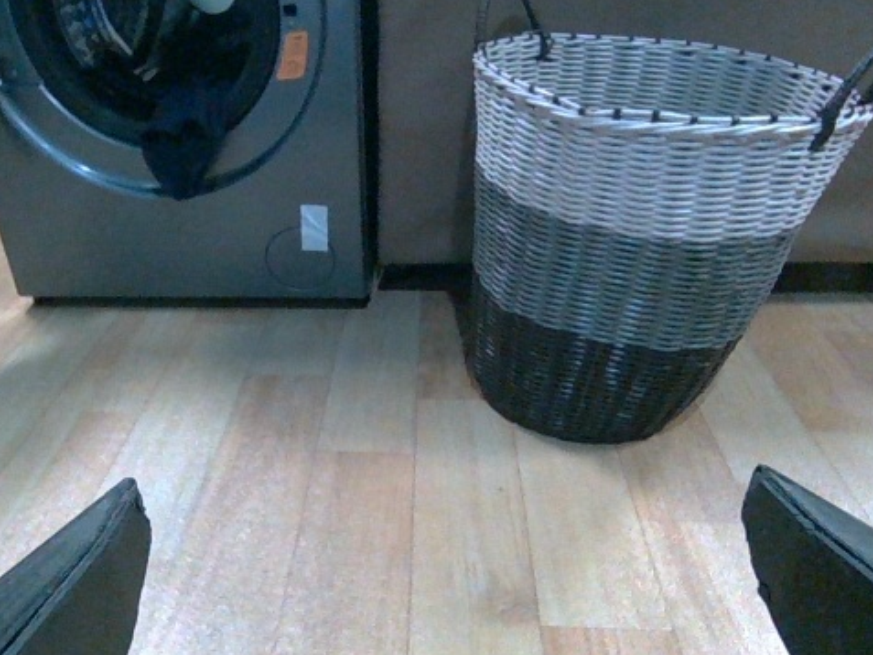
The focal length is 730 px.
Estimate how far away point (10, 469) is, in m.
0.928
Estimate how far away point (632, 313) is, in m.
0.799
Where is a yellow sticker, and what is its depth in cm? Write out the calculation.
Pixel: (297, 46)
Endpoints: (293, 32), (293, 79)
Size in the image = 79 - 32 = 47 px
Actual size ≈ 6.2 cm
Depth = focal length · actual size / size in the image = 730 · 6.2 / 47 = 96.3 cm
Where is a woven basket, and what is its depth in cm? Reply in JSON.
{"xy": [654, 172], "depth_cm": 72.3}
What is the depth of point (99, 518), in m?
0.090
